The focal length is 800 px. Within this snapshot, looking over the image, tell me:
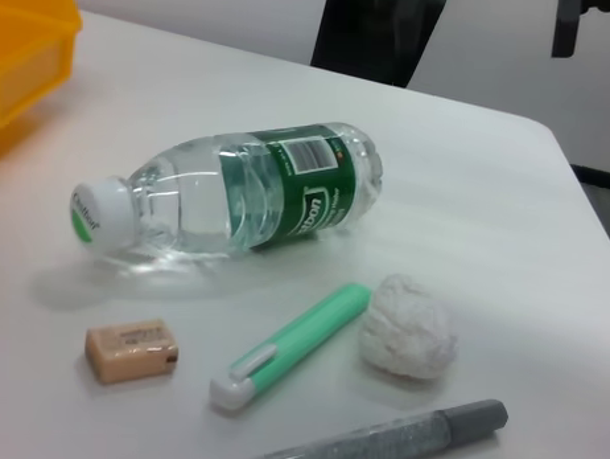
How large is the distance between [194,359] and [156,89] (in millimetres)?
331

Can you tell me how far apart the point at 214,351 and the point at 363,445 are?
0.260 ft

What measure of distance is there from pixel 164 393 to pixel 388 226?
0.222m

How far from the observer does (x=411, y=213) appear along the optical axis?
0.523m

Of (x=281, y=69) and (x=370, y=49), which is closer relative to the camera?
(x=281, y=69)

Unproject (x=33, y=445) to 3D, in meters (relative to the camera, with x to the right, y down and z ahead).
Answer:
(-0.094, 0.075, 0.276)

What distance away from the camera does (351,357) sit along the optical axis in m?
0.366

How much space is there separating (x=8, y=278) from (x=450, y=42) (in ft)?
7.094

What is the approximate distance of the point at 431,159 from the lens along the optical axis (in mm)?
618

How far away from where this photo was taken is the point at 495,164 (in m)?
0.641

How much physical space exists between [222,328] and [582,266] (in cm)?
25.7

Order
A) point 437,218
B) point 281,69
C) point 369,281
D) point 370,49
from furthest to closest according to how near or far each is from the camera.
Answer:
1. point 370,49
2. point 281,69
3. point 437,218
4. point 369,281

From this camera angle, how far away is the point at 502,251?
50.2 cm

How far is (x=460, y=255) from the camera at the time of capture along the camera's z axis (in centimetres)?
48.5

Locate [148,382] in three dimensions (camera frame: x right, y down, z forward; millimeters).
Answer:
(-62, 61, 318)

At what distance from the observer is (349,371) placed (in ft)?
1.171

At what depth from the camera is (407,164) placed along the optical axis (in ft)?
1.964

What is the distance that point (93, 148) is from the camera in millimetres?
498

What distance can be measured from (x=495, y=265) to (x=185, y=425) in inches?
9.71

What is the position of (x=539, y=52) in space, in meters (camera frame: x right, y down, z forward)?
(0.674, -0.512, 2.389)

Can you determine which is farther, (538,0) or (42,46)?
(538,0)

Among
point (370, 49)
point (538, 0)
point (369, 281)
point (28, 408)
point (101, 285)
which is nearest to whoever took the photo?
point (28, 408)

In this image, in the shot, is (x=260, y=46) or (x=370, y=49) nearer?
(x=260, y=46)
